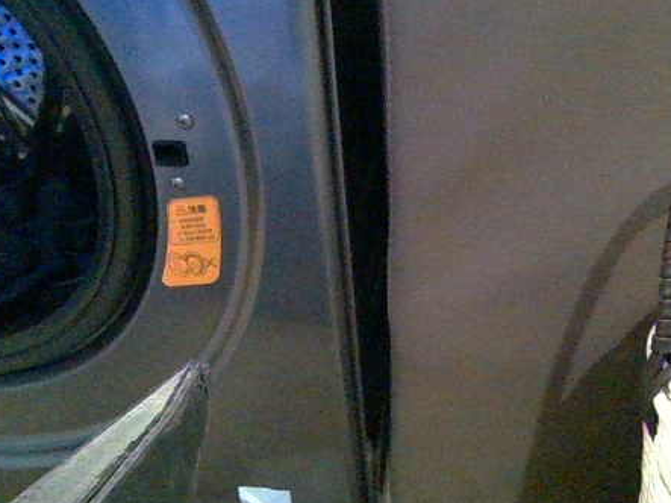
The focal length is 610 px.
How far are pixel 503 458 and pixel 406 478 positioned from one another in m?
0.078

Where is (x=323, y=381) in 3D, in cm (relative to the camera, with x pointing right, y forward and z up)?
(-0.7, 39.4, -8.4)

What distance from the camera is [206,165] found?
1.103ft

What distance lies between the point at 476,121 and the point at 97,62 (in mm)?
201

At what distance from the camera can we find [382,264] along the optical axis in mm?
395

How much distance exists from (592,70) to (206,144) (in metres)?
0.204

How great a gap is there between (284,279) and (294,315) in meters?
0.026

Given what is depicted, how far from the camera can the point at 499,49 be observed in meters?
0.293

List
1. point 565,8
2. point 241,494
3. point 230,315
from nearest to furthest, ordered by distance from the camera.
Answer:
point 565,8 → point 230,315 → point 241,494

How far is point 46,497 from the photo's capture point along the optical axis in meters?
0.072

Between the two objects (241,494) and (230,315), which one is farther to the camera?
(241,494)

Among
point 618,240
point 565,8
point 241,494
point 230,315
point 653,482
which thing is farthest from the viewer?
point 241,494

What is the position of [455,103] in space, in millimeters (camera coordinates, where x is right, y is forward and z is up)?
(64, 313, 78)

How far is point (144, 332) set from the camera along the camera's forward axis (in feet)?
1.340

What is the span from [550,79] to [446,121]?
0.190ft

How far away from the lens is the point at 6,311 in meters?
0.472

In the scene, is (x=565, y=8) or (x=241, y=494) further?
(x=241, y=494)

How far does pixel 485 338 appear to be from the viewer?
1.257ft

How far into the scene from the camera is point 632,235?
0.327m

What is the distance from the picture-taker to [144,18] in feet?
0.990

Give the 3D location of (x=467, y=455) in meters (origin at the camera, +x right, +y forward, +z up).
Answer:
(0.097, 0.437, -0.149)

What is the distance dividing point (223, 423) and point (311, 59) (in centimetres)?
26.2
